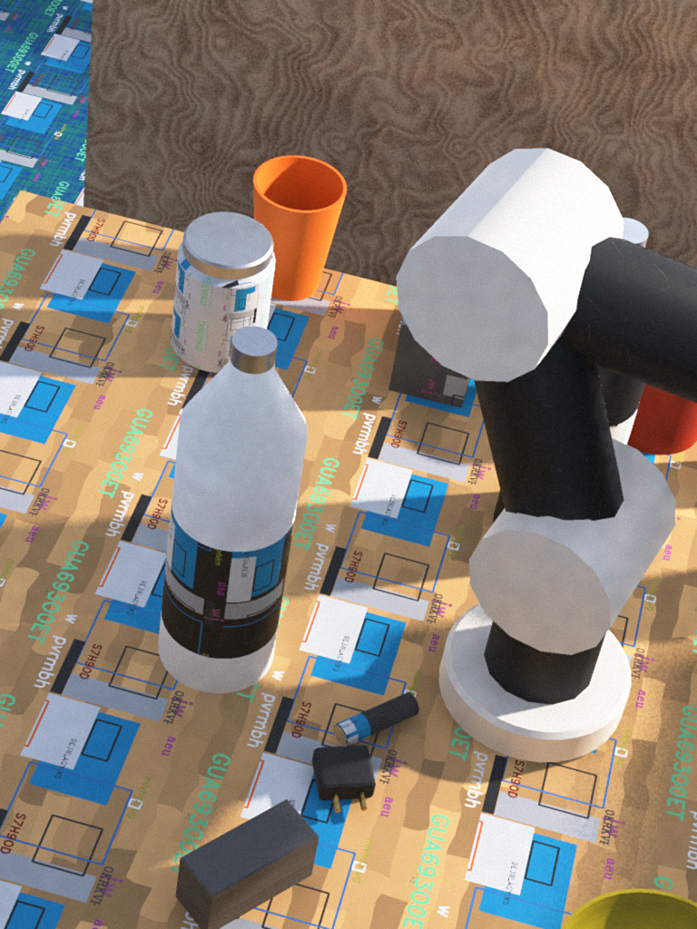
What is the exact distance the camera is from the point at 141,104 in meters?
2.129

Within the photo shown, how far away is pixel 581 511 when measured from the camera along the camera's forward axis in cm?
140.2

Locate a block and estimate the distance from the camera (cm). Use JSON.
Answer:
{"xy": [246, 866], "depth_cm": 137.4}

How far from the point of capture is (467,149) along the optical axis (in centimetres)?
206.9

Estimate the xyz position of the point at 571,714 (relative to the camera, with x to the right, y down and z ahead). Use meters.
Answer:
(0.164, 0.184, 1.521)

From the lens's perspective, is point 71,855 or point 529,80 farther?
point 529,80

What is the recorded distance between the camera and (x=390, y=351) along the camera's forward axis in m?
1.841

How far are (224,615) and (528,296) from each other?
35.4cm

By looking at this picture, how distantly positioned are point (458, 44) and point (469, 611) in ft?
2.171

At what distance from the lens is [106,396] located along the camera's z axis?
175.3 cm

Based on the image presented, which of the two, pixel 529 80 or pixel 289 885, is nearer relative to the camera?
pixel 289 885

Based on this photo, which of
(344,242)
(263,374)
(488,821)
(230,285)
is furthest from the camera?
(344,242)

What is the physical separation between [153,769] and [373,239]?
846 millimetres

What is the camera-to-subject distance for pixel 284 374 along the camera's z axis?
5.911ft

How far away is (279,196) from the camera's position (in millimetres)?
1864

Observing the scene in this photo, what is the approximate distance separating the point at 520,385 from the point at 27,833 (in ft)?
1.513

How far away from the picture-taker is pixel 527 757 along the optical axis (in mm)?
1522

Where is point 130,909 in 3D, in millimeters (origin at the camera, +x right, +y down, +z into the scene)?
(-148, 301, 1395)

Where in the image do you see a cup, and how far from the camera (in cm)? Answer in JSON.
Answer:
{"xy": [295, 227], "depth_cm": 180.2}
